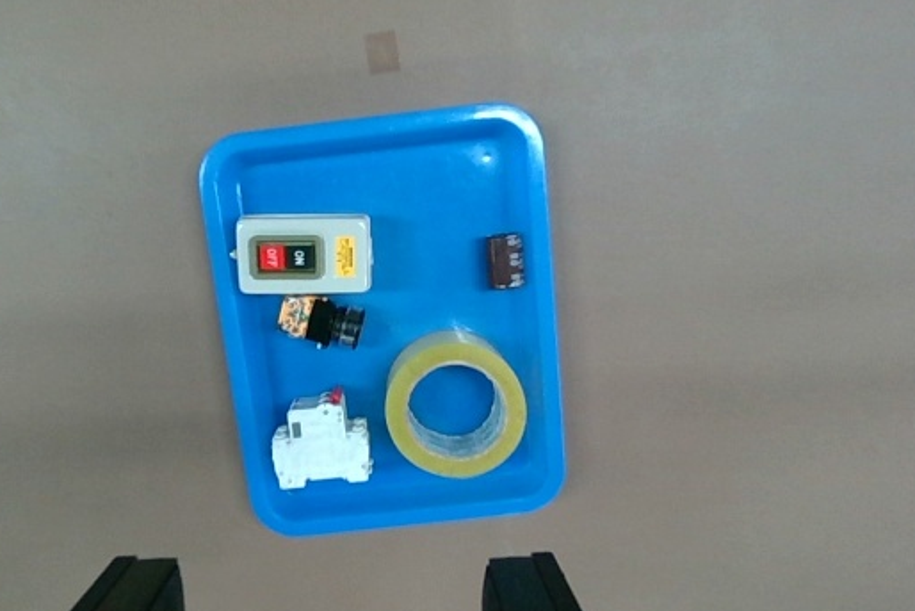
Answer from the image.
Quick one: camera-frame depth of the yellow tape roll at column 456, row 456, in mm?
Approx. 562 millimetres
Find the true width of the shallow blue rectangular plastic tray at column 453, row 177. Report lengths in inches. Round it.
Approx. 10 inches
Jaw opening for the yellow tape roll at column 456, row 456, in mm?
Approx. 109 millimetres
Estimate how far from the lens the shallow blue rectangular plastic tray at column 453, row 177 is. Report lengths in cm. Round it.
Approx. 55 centimetres
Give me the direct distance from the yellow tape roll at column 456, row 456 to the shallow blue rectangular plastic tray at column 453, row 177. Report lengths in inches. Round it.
Approx. 9 inches
